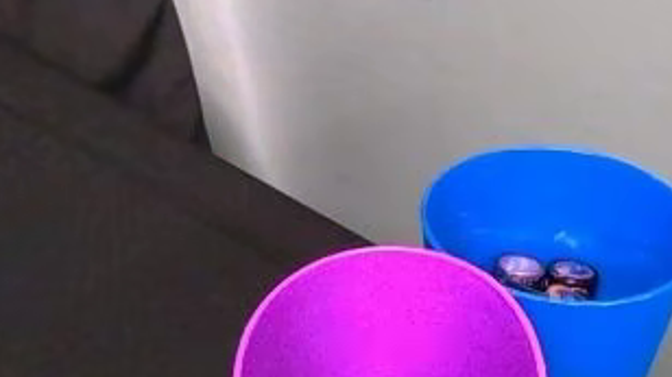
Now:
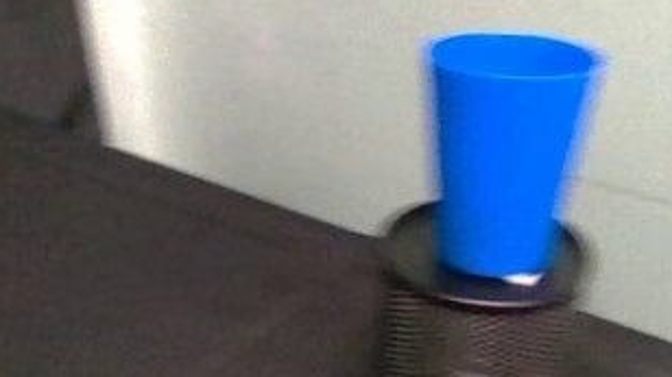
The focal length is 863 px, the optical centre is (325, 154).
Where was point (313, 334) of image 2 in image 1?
out of view
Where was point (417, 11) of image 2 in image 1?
out of view
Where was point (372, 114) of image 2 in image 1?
[472, 47]
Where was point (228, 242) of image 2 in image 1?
[258, 273]
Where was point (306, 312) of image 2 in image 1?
out of view
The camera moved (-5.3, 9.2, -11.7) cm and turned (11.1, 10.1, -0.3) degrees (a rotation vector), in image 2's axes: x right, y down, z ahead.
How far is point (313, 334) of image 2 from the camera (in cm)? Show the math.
Same point in image 1: out of view, so can't triangulate
Estimated depth ≈ 45.1 cm
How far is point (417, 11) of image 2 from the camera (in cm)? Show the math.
Same point in image 1: out of view, so can't triangulate
Estimated depth ≈ 78.9 cm
